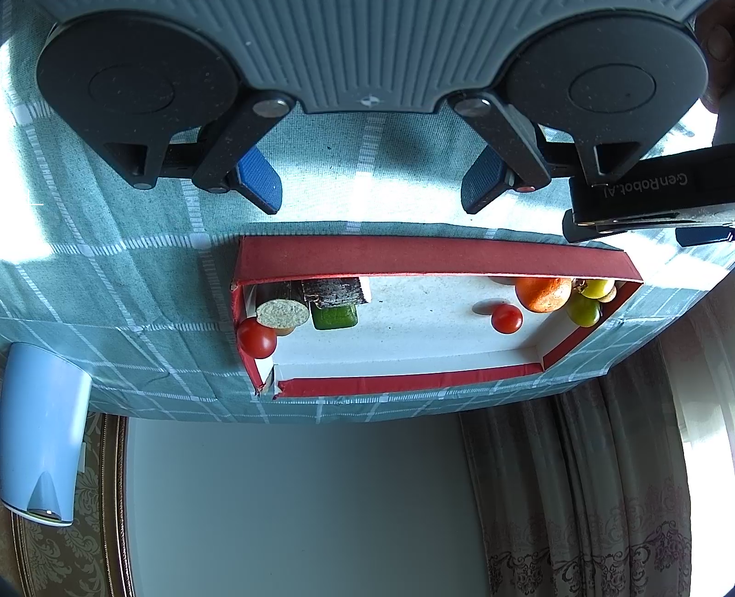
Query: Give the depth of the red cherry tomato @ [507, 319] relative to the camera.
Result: 271mm
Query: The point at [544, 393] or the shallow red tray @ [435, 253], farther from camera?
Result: the point at [544, 393]
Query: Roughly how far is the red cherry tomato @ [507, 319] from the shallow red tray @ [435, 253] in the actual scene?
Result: 118mm
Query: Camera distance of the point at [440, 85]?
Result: 50mm
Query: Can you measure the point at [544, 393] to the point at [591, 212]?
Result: 662mm
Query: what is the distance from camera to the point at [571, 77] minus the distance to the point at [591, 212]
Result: -53mm
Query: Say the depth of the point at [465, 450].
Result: 1222mm
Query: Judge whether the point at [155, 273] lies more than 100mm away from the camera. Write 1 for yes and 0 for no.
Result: 1
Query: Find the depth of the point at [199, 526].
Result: 735mm
